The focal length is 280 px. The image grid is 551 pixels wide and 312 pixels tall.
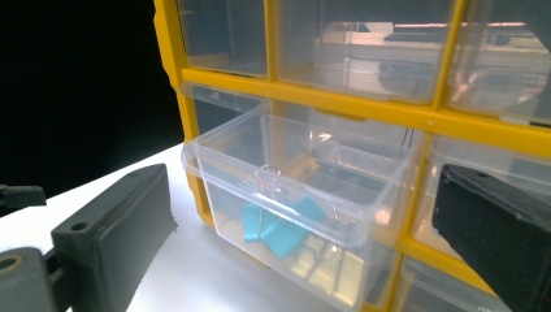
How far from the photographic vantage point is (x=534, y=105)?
0.134 m

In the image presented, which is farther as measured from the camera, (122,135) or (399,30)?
(122,135)

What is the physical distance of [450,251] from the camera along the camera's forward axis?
0.609 ft

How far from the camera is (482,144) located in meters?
0.147

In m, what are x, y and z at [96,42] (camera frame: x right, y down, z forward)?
(-0.697, -0.444, 1.096)

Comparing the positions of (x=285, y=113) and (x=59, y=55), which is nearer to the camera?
(x=285, y=113)

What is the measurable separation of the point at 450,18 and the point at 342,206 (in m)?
0.111

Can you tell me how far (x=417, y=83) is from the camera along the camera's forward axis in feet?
0.533

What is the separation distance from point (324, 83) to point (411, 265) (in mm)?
145

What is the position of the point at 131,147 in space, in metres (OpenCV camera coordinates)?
(-0.670, -0.038, 1.318)

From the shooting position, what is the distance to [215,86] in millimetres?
271

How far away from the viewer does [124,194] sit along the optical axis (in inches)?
2.90

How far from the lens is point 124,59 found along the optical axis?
3.888 ft

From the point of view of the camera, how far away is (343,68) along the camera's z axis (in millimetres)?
189

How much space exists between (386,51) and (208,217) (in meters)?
0.297

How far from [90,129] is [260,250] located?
1.231m

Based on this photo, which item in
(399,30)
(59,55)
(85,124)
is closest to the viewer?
(399,30)
